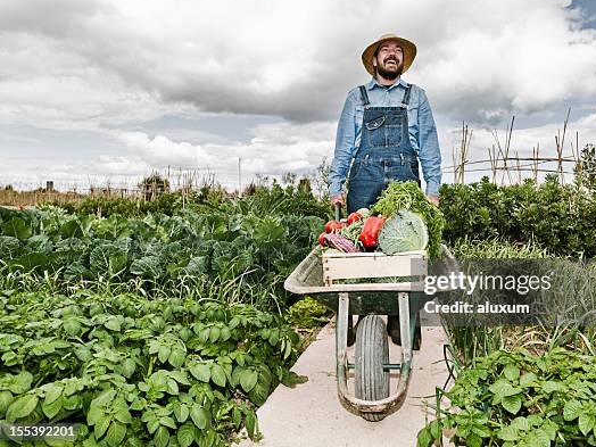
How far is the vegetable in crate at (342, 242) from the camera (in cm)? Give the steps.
Endpoints: (324, 236), (359, 250)
True size ≈ 18.3 cm
Size in pixels = √((359 - 324)² + (250 - 236)²) = 38 px
Focal length ≈ 560 px
Depth = focal length · true size / size in pixels = 560 · 18.3 / 38 = 269.7 cm
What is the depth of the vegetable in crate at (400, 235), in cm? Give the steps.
Endpoints: (378, 233), (428, 233)
True size ≈ 24.3 cm
Size in pixels = 428 - 378 = 50 px
Depth = focal length · true size / size in pixels = 560 · 24.3 / 50 = 272.2 cm
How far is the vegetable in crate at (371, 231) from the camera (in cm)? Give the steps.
Endpoints: (375, 215), (365, 249)
True size ≈ 17.2 cm
Size in pixels = √((375 - 365)² + (249 - 215)²) = 35 px
Depth = focal length · true size / size in pixels = 560 · 17.2 / 35 = 275.2 cm
